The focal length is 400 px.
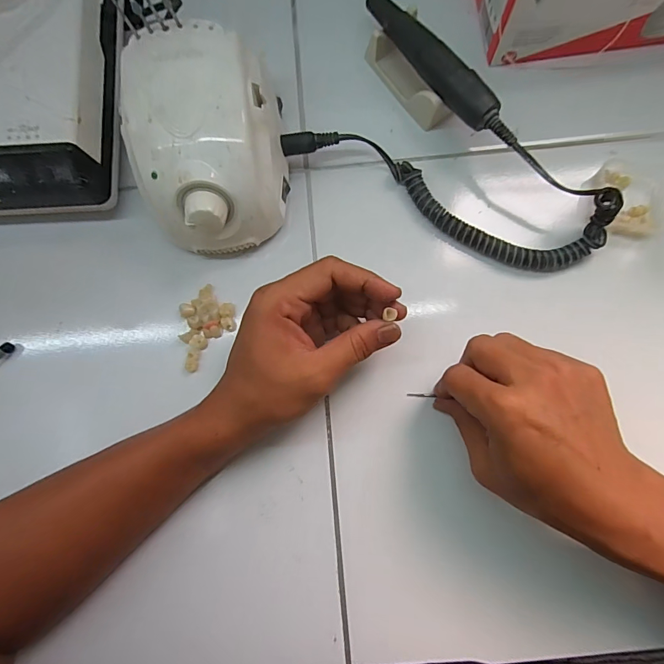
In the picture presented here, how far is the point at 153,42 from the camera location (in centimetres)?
28.6

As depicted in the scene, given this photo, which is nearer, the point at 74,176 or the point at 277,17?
the point at 74,176

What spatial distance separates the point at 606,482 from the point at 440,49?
32.3 cm

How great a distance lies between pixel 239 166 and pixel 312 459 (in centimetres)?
22.4

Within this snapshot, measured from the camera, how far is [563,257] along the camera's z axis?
30.9 cm

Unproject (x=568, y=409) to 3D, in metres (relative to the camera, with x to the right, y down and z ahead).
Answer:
(0.134, 0.044, 0.217)

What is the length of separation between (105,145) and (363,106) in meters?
0.21

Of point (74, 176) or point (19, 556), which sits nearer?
point (19, 556)

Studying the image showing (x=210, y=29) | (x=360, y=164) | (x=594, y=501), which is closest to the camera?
(x=594, y=501)

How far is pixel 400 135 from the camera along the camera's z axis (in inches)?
13.85

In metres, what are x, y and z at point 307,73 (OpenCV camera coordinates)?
(-0.020, -0.230, 0.366)

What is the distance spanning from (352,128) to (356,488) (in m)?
0.31

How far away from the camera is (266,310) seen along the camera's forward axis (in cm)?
25.5

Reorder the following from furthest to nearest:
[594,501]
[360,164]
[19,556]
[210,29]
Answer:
[360,164] → [210,29] → [19,556] → [594,501]

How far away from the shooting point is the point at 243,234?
321mm

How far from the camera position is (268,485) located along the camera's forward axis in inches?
12.61

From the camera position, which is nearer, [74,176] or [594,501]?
[594,501]

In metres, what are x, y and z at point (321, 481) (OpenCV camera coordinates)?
(-0.007, 0.118, 0.315)

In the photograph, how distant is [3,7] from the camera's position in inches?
11.68

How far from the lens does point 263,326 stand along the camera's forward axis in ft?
0.84

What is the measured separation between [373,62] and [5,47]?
0.895ft

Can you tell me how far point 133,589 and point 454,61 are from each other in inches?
18.35

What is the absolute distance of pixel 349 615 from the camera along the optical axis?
0.992 ft
